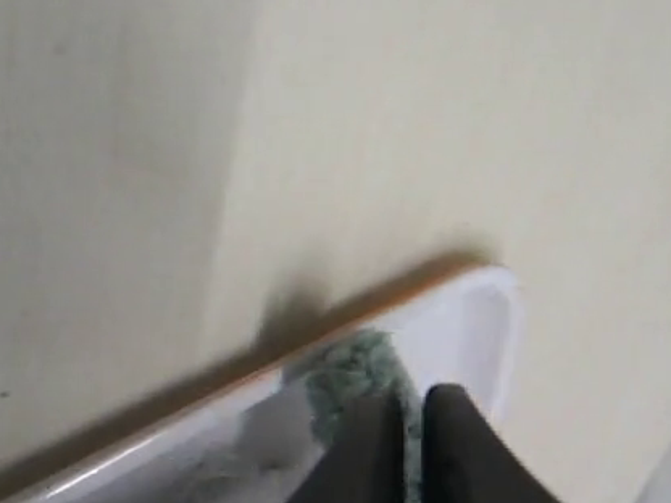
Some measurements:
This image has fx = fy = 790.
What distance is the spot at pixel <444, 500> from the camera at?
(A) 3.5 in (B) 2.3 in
(A)
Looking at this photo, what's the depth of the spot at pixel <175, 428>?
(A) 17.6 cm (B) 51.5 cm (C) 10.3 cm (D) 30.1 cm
(A)
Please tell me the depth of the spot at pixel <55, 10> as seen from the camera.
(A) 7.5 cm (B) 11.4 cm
(B)
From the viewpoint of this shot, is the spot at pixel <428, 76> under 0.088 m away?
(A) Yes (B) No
(B)
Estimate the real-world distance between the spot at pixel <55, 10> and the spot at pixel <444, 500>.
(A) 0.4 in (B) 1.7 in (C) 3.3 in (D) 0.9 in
(C)
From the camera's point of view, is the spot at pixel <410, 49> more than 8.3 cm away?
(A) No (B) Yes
(B)
